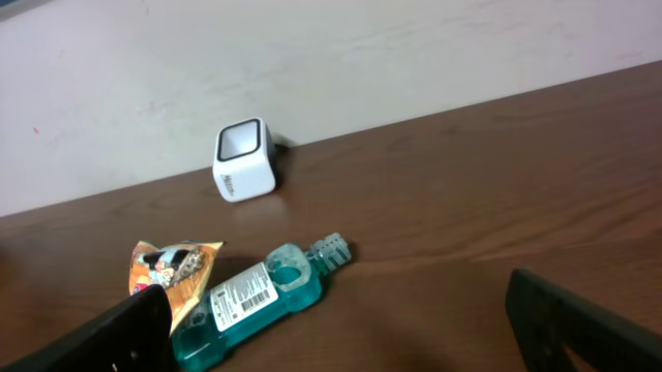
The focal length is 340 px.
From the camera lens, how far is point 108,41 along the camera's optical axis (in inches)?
21.97

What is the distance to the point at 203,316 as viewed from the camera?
0.28 m

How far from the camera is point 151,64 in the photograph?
572mm

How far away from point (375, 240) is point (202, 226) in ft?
0.88

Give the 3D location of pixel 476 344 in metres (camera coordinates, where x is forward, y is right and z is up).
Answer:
(0.238, 0.106, -0.114)

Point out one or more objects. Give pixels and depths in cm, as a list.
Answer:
- pale wall (310, 62): 54.4 cm
- bottle (246, 300): 28.4 cm
- bag (170, 267): 30.1 cm

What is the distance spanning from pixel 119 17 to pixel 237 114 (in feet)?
0.77

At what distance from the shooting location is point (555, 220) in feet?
1.01

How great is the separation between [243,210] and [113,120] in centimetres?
36.0

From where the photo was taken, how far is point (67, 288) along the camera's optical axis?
455 mm

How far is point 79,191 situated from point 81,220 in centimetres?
14.3

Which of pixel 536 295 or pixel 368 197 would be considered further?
pixel 368 197

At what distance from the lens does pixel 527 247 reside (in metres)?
0.29

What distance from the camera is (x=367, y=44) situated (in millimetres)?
520

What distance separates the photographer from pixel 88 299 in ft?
1.38

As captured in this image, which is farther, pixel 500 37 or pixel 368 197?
pixel 500 37

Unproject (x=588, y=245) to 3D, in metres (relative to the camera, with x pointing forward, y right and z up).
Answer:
(0.278, 0.217, -0.051)

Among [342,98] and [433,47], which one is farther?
[342,98]
